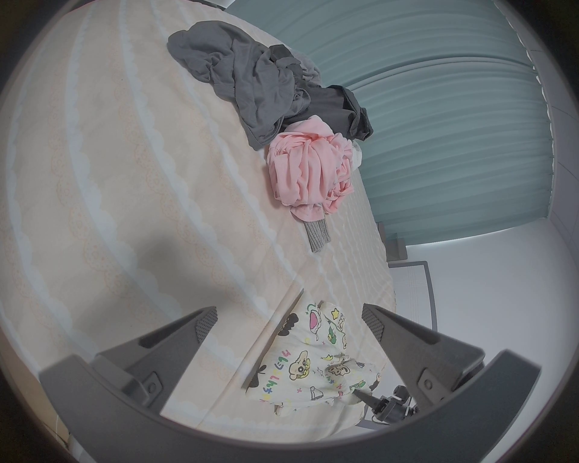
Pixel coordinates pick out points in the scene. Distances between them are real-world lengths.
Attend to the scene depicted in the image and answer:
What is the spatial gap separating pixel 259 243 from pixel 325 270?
0.664 feet

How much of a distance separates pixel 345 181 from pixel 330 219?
4.31 inches

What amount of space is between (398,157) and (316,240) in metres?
1.382

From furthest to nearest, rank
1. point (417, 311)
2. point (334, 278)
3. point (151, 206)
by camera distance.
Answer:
point (417, 311), point (334, 278), point (151, 206)

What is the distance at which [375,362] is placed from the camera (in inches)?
23.44

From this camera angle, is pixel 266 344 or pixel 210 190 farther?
pixel 266 344

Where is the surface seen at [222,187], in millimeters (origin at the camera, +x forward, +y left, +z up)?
(176, 80, 53)

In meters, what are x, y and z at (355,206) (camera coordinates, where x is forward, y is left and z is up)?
(0.721, -0.320, 0.120)

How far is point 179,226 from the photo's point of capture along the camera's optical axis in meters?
0.131

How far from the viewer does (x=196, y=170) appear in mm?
151

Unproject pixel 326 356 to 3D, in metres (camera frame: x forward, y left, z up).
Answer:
(0.213, -0.061, -0.209)

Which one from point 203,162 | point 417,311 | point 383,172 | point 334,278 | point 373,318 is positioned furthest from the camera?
point 383,172

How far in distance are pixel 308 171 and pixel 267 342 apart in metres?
0.247

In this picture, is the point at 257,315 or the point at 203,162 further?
the point at 257,315

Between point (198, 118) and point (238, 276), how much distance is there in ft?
0.675

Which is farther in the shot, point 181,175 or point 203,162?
point 203,162

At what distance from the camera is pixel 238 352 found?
15.2cm

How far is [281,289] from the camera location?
0.231 m

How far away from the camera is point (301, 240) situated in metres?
0.296

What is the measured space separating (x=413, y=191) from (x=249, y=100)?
1.637 metres

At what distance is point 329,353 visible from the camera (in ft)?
0.730

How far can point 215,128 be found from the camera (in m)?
0.174

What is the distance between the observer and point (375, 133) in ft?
3.614
